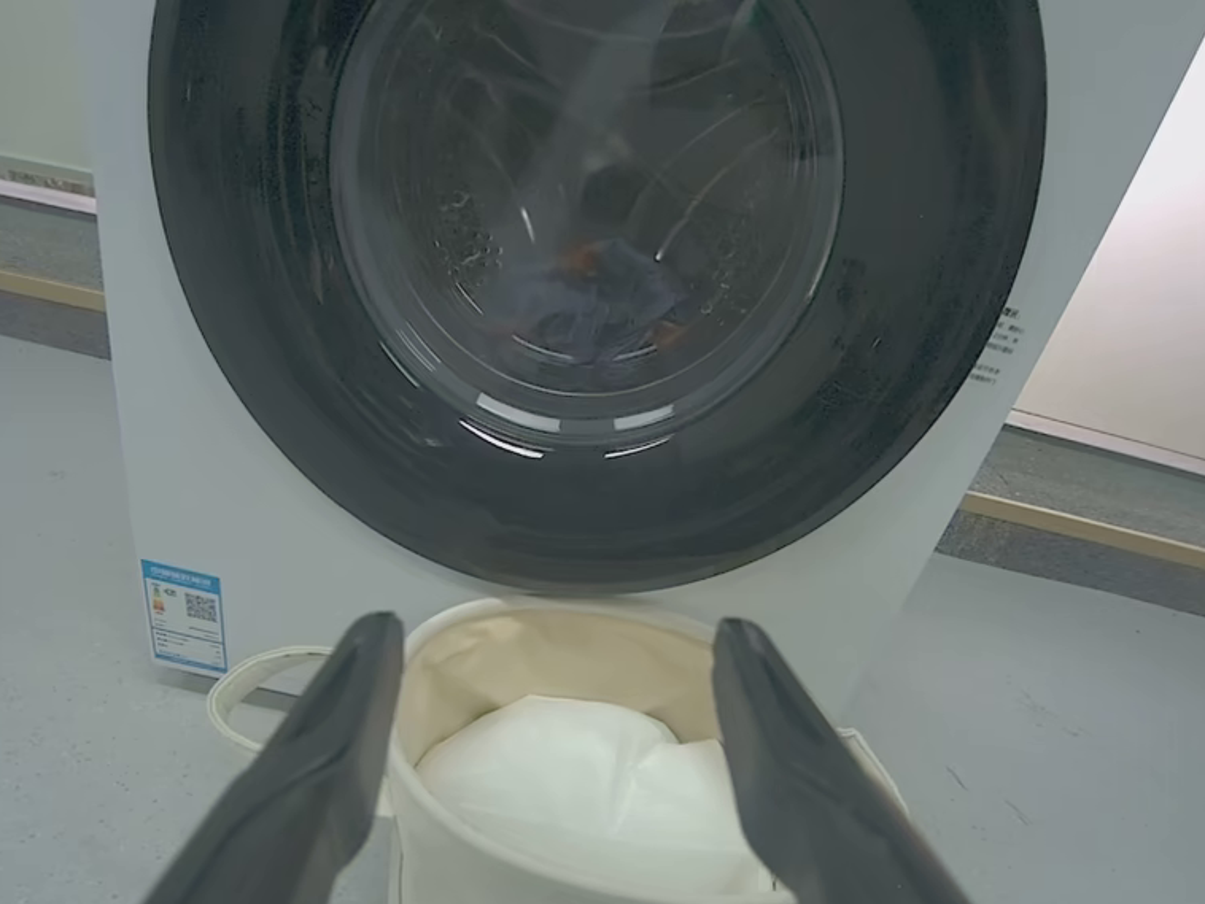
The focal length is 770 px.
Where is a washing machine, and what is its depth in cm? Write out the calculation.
Location: (449, 415)
Endpoints: (113, 354), (1037, 354)
Size in pixels = 1037 - 113 = 924 px
Actual size ~ 60.2 cm
Distance = focal length * actual size / size in pixels = 770 * 60.2 / 924 = 50.2 cm
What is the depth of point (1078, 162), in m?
0.41
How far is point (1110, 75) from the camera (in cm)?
39.0
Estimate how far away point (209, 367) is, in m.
0.52
